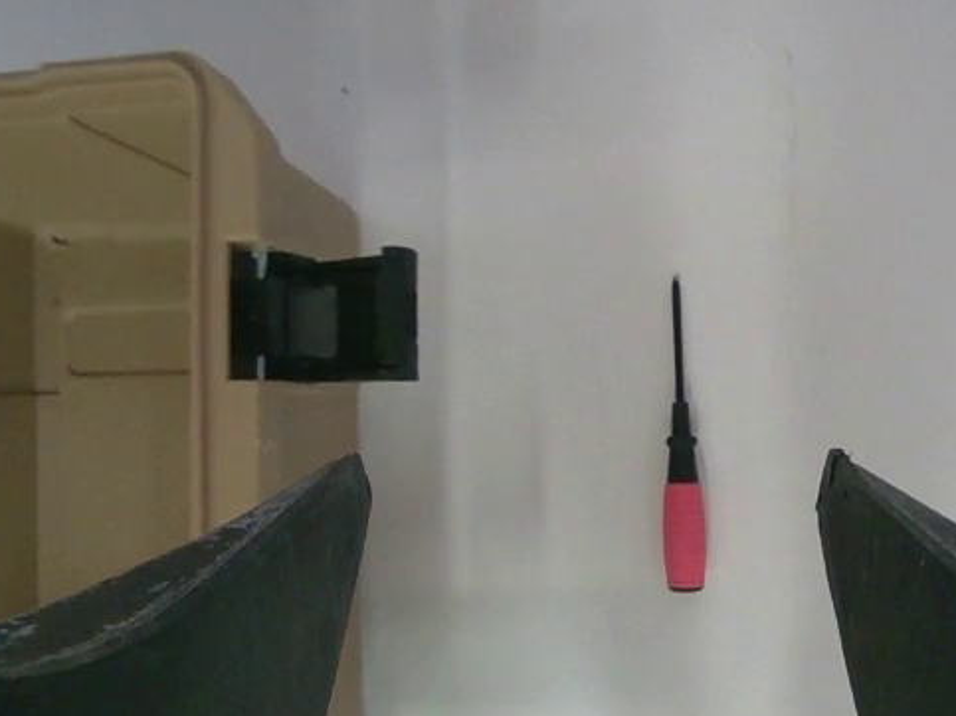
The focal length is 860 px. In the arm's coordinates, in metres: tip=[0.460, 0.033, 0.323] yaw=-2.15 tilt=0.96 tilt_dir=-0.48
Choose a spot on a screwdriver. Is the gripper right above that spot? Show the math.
Screwdriver: at (683, 495)
Where the gripper would land: (672, 441)
Error right in the image ≈ 0.006 m
Error up in the image ≈ -0.028 m
Image right, in the arm's axes = (cos(yaw), sin(yaw)) = (cos(-2.15), sin(-2.15)) = (-0.547, -0.837)
Image up, in the arm's axes = (-sin(yaw), cos(yaw)) = (0.837, -0.547)
Move = error right × image right + error up × image up = 0.006 × (-0.547, -0.837) + (-0.028) × (0.837, -0.547) = (-0.027, 0.010) m
New position = tip + move = (0.460, 0.033) + (-0.027, 0.010) = (0.433, 0.043) m
Distance to move = √((-0.027)² + 0.010²) = 0.029 m
Lined up (within 0.02 m)? 0.029 ≥ 0.02, so no
